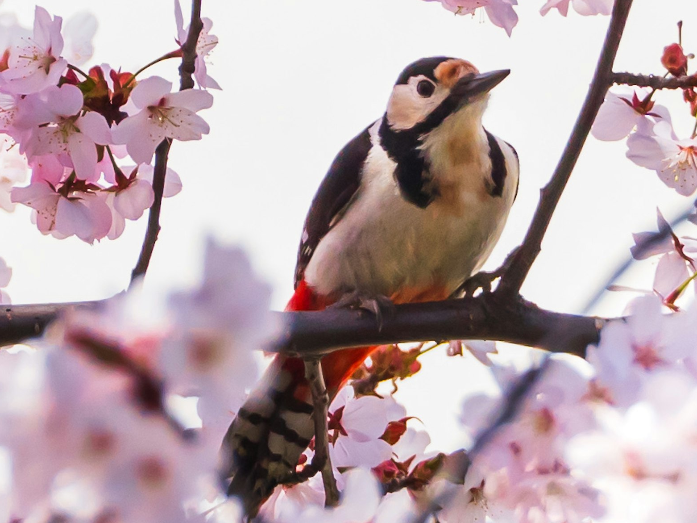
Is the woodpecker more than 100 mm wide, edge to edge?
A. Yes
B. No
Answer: B. No
